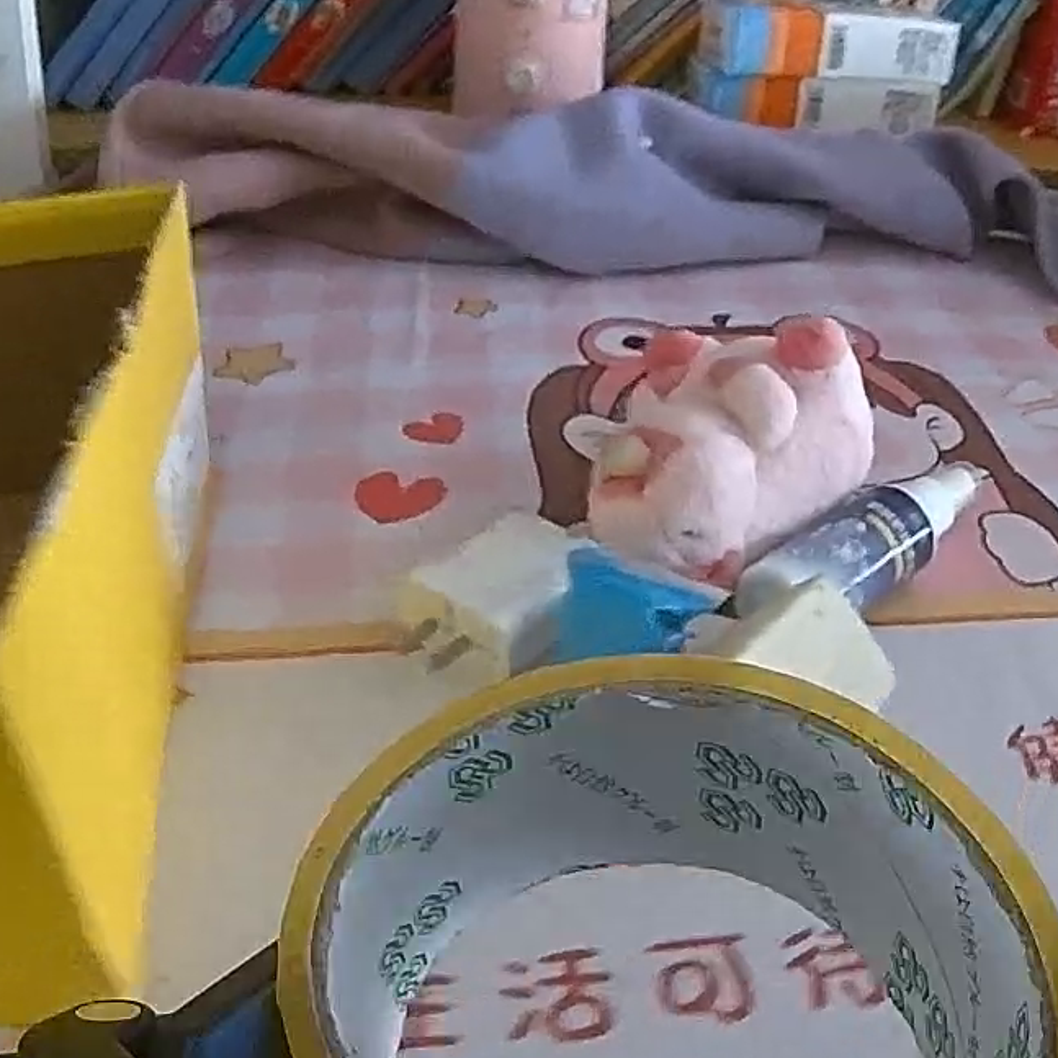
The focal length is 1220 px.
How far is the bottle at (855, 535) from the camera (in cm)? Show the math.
Actual size: about 3.2 cm
Opposite edges: (836, 507), (891, 588)
Size in the image = sqrt((891 - 836)^2 + (588 - 507)^2) = 98 px
Depth = focal length * actual size / size in the image = 1220 * 3.2 / 98 = 39.8 cm
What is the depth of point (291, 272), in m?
0.564
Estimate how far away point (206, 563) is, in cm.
39.3
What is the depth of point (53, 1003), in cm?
25.3
